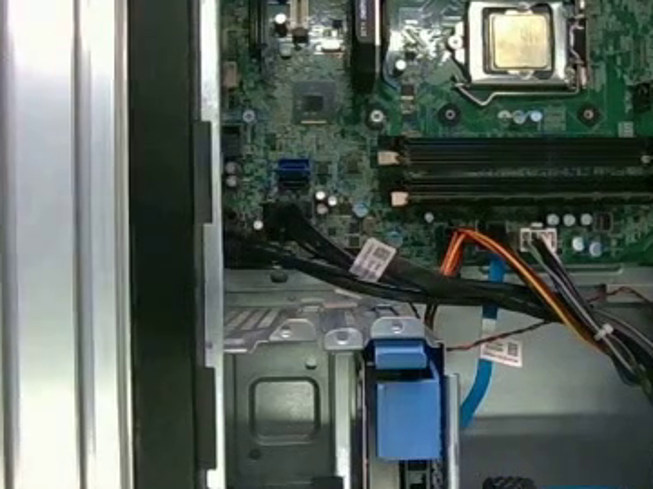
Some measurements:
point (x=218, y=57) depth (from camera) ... 0.23 m
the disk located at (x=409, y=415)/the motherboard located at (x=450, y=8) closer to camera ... the disk
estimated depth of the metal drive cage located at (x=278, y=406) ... 0.39 m
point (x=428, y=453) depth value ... 0.24 m
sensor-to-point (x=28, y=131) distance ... 0.40 m
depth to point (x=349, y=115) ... 0.38 m
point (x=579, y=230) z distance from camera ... 0.38 m
